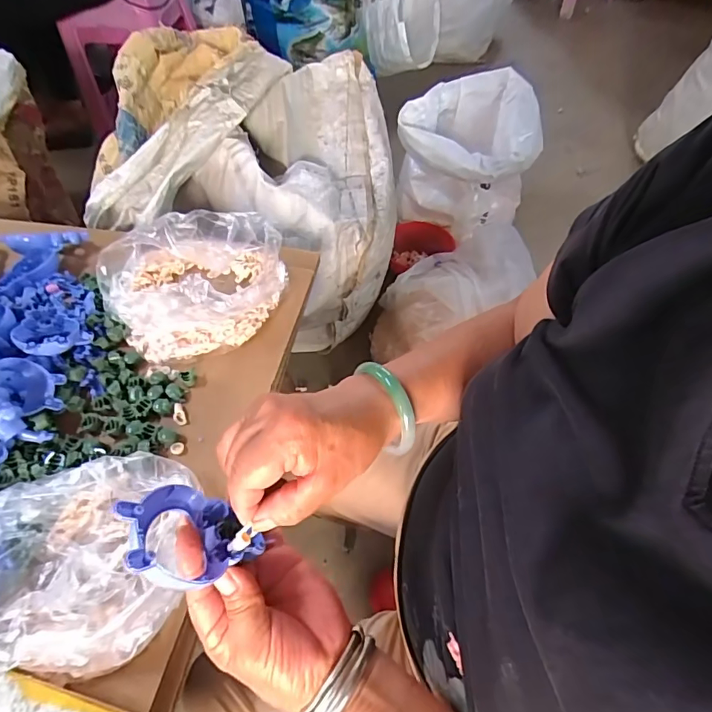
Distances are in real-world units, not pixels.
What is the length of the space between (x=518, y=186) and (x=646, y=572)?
1184 millimetres

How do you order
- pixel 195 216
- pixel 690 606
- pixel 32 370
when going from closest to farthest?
pixel 690 606 → pixel 32 370 → pixel 195 216

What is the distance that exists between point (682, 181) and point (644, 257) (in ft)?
0.134

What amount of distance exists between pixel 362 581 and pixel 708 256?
74.5 cm

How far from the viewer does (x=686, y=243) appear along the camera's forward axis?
7.51 inches

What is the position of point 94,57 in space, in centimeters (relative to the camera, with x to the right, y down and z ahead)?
(-86.8, -98.9, 151.2)

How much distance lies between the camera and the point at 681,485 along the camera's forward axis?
0.160 m

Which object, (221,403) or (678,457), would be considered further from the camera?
(221,403)

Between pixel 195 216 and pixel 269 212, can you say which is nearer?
pixel 195 216

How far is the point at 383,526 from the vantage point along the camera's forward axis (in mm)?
512

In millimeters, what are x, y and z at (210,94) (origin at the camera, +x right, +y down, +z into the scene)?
(-218, -393, 686)

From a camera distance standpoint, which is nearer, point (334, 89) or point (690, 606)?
point (690, 606)

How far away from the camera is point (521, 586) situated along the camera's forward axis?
198 mm

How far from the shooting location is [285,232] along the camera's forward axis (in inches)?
27.87

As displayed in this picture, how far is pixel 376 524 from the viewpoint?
0.513 metres

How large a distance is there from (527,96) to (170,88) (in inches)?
30.11

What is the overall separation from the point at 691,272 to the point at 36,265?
2.235ft

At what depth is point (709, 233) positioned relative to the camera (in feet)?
0.604

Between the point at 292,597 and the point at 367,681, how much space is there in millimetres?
65

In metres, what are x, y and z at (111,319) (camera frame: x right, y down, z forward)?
(-0.286, -0.043, 0.535)

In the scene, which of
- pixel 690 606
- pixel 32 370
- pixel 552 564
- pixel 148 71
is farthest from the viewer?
pixel 148 71

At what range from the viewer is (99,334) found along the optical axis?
1.722 feet

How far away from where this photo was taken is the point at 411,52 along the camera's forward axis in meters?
1.565
